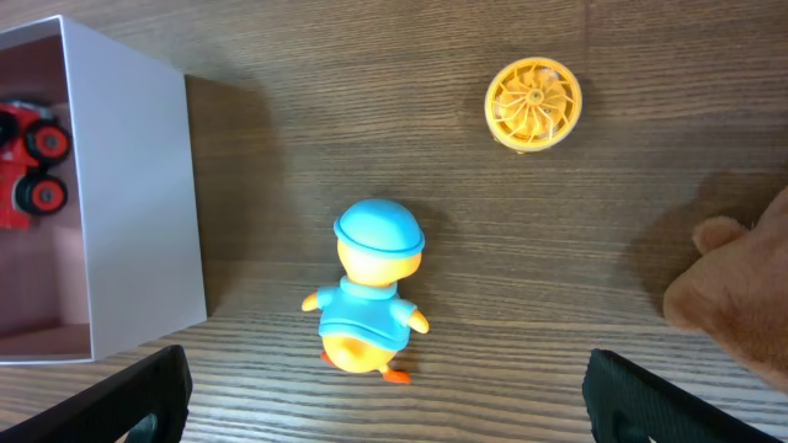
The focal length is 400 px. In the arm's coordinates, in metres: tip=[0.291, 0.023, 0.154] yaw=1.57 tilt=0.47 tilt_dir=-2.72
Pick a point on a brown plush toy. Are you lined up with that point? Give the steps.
Brown plush toy: at (727, 299)
Spot straight below the gripper: (445, 274)
Error right in the image ≈ 0.132 m
Error up in the image ≈ -0.001 m
Image right, in the arm's axes = (cos(yaw), sin(yaw)) = (cos(1.57), sin(1.57)) = (0.001, 1.000)
Image up, in the arm's axes = (-sin(yaw), cos(yaw)) = (-1.000, 0.001)
Move = error right × image right + error up × image up = 0.132 × (0.001, 1.000) + (-0.001) × (-1.000, 0.001) = (0.001, 0.132) m
Target = tip + move = (0.291, 0.023) + (0.001, 0.132) = (0.292, 0.155) m
Length of the move = √(0.001² + 0.132²) = 0.132 m
Lined up (within 0.02 m)? 0.132 ≥ 0.02, so no
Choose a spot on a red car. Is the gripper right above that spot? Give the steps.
Red car: at (33, 139)
Spot straight below the gripper: (445, 274)
Error right in the image ≈ -0.296 m
Error up in the image ≈ 0.093 m
Image right, in the arm's axes = (cos(yaw), sin(yaw)) = (cos(1.57), sin(1.57)) = (0.001, 1.000)
Image up, in the arm's axes = (-sin(yaw), cos(yaw)) = (-1.000, 0.001)
Move = error right × image right + error up × image up = -0.296 × (0.001, 1.000) + 0.093 × (-1.000, 0.001) = (-0.093, -0.296) m
Target = tip + move = (0.291, 0.023) + (-0.093, -0.296) = (0.198, -0.273) m
Length of the move = √((-0.093)² + (-0.296)²) = 0.310 m
Lined up (within 0.02 m)? 0.310 ≥ 0.02, so no
